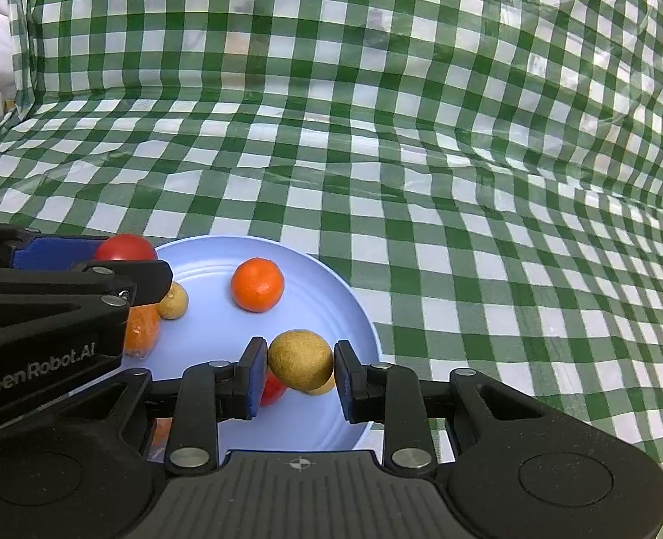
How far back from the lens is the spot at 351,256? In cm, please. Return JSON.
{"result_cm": 32.1}

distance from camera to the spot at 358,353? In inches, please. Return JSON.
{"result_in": 9.7}

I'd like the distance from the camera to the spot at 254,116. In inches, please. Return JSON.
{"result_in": 17.5}

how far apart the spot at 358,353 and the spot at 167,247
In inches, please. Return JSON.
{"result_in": 6.2}

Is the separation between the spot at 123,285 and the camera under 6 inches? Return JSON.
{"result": true}

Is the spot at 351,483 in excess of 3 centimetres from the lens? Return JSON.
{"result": true}

